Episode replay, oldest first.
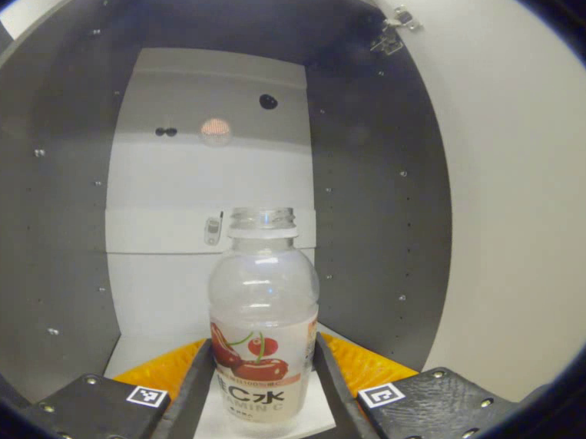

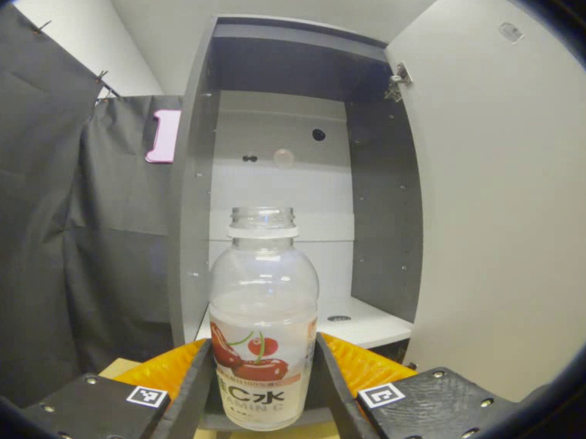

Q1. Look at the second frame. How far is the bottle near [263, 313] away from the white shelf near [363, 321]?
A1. 0.392 meters

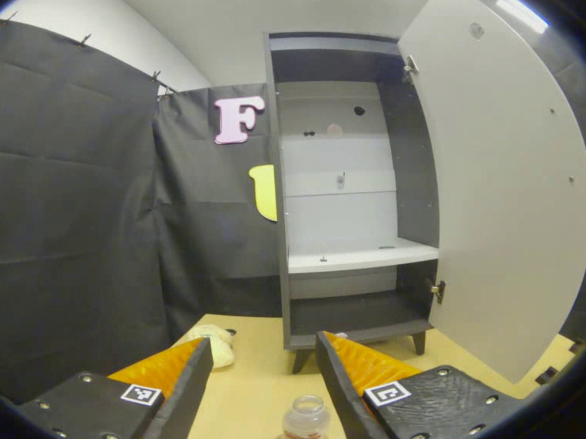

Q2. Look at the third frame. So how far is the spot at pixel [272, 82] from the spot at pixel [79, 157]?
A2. 0.842 meters

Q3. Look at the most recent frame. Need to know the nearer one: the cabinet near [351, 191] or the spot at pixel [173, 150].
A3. the cabinet near [351, 191]

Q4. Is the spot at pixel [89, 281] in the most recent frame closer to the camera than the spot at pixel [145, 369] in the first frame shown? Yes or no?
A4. no

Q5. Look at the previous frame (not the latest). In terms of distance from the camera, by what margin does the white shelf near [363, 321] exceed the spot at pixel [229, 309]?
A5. 0.315 meters

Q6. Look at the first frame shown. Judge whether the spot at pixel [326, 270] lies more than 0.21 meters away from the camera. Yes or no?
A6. yes

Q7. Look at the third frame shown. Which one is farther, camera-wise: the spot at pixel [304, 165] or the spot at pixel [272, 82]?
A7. the spot at pixel [304, 165]

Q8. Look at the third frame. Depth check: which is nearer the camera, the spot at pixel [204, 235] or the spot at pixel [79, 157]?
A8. the spot at pixel [79, 157]

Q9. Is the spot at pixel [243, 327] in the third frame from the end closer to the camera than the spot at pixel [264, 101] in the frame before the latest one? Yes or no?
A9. yes

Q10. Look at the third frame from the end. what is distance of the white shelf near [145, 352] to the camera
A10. 0.277 meters

